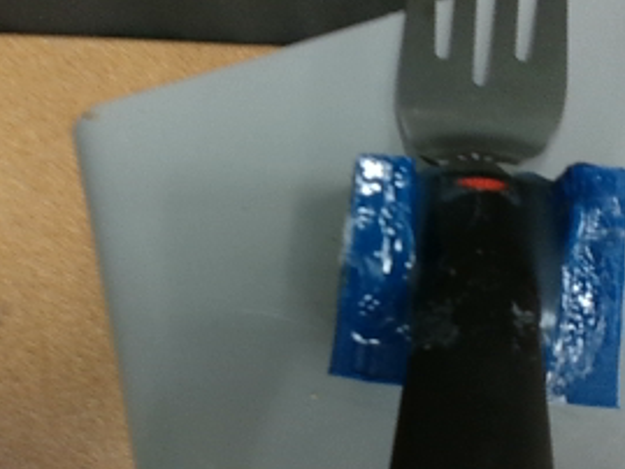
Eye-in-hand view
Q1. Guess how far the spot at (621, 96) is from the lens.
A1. ~179 millimetres

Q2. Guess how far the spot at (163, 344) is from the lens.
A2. ~172 millimetres

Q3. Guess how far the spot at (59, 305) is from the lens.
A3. ~440 millimetres

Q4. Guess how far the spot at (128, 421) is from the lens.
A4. ~172 millimetres

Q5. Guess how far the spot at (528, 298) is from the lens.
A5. ~117 millimetres

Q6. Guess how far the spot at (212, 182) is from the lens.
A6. ~184 millimetres

